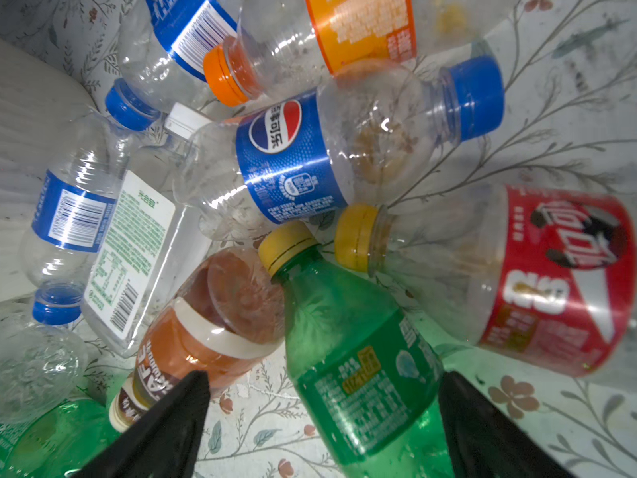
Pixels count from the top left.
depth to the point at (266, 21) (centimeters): 12.8
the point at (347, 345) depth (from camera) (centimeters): 9.9
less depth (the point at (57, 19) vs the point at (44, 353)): point at (44, 353)
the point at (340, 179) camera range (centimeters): 11.8
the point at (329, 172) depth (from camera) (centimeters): 11.6
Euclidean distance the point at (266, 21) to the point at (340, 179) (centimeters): 8.2
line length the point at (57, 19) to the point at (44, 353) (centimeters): 32.5
